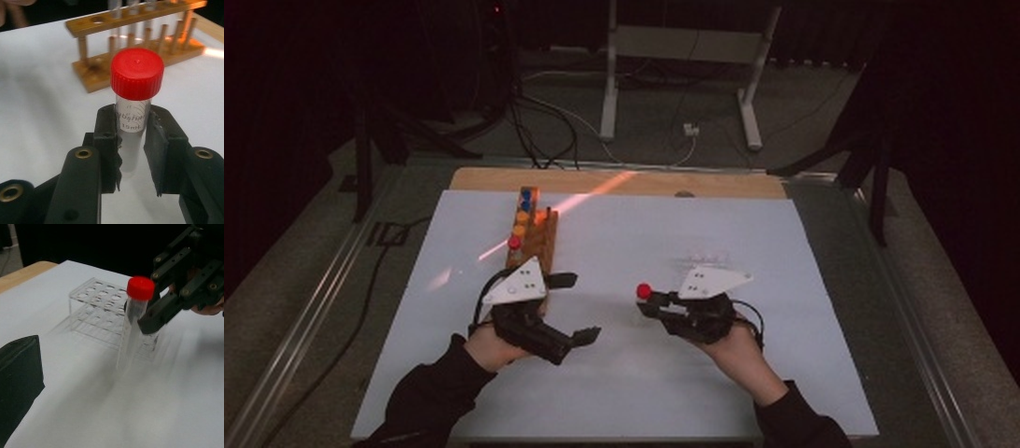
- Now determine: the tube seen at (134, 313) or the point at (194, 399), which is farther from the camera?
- The point at (194, 399)
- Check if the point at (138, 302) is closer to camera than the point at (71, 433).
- Yes
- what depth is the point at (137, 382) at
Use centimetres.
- Approximately 28.9 cm
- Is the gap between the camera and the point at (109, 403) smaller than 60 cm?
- Yes
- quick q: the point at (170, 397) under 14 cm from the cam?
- No
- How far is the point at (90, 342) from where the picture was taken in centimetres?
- Approximately 34.6 cm
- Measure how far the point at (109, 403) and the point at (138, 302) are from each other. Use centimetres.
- Approximately 15.3 cm
